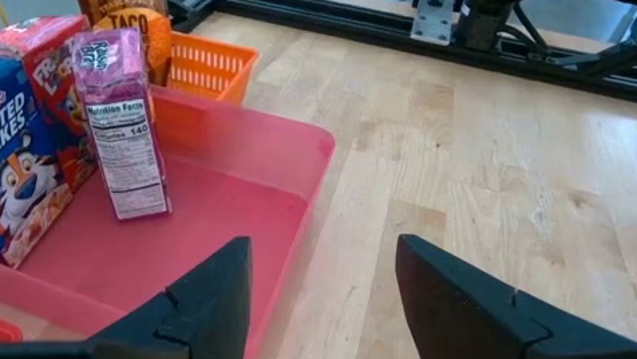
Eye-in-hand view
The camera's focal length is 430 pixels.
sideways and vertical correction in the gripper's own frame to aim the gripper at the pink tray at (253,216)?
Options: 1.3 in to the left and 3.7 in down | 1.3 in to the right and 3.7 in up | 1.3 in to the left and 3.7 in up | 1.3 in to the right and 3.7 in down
1.3 in to the left and 3.7 in down
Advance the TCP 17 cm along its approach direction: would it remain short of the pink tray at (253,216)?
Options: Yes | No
Yes
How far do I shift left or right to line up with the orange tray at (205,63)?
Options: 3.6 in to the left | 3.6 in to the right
3.6 in to the left
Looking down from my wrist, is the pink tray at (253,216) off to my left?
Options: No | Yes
Yes
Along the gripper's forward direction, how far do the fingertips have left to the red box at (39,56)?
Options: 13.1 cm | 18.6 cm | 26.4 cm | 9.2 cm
18.6 cm
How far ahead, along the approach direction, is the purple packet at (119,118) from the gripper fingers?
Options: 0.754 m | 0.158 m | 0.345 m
0.158 m
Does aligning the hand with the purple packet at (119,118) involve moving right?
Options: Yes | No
No
